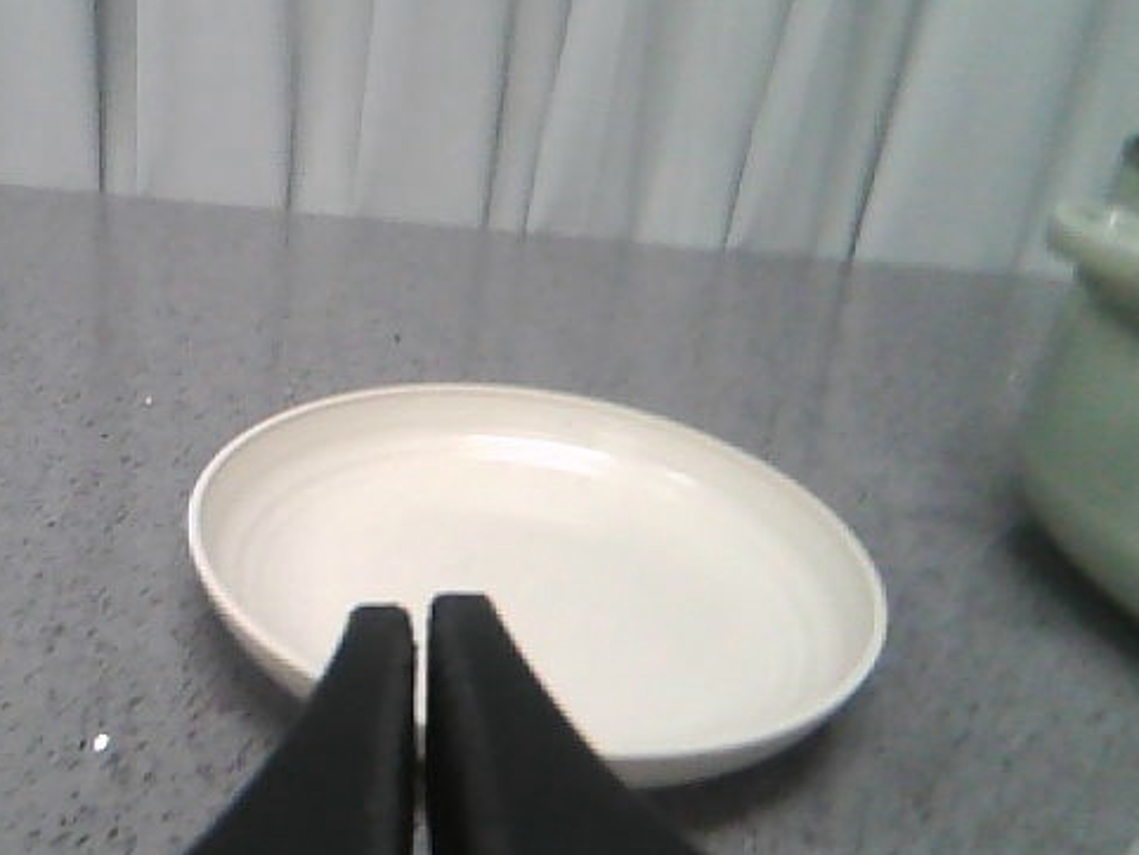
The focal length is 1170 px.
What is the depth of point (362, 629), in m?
0.11
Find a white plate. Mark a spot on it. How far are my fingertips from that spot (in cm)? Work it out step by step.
Where the fingertips would meet: pixel (416, 678), depth ≈ 12.0 cm
White plate: pixel (693, 608), depth ≈ 34.5 cm
Ahead = object depth − fingertip depth = 34.5 − 12.0 = 22.5 cm
Right of the fingertips ≈ 8.2 cm
Down from the fingertips ≈ 3.5 cm
Straight-line distance = √(ahead² + right² + down²) = √(22.5² + 8.2² + 3.5²) = 24.2 cm
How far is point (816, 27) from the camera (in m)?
0.70
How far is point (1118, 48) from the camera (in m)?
0.73
